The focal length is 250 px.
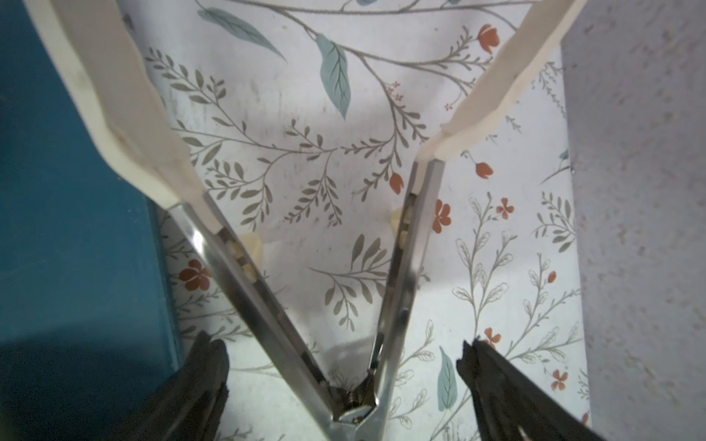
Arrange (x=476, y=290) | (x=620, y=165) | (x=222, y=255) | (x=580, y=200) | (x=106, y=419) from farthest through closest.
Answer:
(x=580, y=200) > (x=620, y=165) > (x=476, y=290) > (x=106, y=419) > (x=222, y=255)

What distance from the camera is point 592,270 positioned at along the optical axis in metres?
0.220

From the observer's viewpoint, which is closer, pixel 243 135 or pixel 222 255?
pixel 222 255

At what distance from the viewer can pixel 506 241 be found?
0.502ft

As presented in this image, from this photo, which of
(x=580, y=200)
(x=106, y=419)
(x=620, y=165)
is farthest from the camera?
(x=580, y=200)

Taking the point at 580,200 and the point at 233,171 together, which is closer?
the point at 233,171

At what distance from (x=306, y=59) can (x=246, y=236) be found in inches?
3.49

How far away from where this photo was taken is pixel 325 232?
0.128 m

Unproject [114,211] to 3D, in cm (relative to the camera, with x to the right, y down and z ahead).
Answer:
(-9.9, -0.1, 10.3)

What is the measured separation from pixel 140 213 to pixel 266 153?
0.058m

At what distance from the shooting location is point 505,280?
153 mm

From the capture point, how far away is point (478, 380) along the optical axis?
3.58 inches

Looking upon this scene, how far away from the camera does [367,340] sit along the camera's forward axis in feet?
0.438

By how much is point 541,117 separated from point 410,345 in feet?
0.513

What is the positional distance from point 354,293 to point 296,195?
0.187 ft

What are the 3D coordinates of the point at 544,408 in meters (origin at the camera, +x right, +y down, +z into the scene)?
(0.050, 0.047, 0.064)

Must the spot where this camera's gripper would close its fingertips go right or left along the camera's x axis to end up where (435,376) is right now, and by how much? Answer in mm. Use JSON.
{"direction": "right", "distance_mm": 50}

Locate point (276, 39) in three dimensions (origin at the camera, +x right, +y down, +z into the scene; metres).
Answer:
(-0.037, -0.081, 0.122)

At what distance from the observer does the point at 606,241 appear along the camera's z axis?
0.207 metres

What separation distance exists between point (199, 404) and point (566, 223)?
217mm

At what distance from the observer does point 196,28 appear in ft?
0.373

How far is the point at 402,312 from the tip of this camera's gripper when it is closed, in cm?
2.7

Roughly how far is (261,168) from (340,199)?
0.041 metres

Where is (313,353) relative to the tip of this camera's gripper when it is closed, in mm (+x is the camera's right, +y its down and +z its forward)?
(-18, 16, 33)

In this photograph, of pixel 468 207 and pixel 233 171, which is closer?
pixel 233 171

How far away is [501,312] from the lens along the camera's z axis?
153 mm

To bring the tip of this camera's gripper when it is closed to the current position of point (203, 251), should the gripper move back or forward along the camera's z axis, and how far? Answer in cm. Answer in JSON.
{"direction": "back", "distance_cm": 1.7}
